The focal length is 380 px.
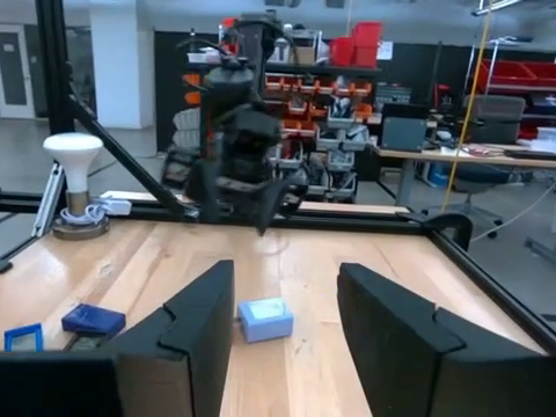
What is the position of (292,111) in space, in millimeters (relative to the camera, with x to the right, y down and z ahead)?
(83, -590, 2307)

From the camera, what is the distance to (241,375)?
0.368 meters

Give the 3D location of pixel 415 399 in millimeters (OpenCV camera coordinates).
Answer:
(24, 33, 67)

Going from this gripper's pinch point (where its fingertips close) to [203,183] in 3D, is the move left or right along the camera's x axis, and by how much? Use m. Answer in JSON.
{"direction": "left", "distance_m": 0.088}

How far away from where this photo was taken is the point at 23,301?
0.448 metres

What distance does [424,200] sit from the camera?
3671mm

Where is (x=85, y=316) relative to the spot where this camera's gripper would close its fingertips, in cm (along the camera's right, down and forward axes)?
(-21.9, 10.3, 29.5)

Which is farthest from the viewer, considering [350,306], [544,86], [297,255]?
[544,86]

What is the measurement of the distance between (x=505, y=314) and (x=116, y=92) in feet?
17.955

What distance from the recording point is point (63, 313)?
0.435 m

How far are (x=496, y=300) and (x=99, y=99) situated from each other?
558.1cm

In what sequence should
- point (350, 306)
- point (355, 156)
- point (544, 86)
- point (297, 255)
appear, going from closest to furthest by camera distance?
point (350, 306), point (297, 255), point (355, 156), point (544, 86)

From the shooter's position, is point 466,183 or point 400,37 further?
point 400,37

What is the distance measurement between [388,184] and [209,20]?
9.698 ft

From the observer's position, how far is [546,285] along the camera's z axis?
8.030 feet

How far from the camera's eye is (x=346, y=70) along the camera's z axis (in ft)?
7.139

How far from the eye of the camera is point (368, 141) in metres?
2.286

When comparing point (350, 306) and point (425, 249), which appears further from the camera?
point (425, 249)

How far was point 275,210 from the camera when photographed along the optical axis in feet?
1.492

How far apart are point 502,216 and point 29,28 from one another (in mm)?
6140

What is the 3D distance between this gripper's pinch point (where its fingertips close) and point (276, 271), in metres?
0.477

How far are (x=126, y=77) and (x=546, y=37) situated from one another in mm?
5337

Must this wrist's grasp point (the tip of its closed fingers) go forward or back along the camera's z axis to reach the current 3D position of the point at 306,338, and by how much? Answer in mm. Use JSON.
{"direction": "forward", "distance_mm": 323}

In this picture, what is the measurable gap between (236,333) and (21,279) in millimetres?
321

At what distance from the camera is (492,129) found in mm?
3055

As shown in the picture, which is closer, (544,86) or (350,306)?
(350,306)

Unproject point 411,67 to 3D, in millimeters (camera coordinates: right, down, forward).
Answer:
(1683, -1784, 4892)
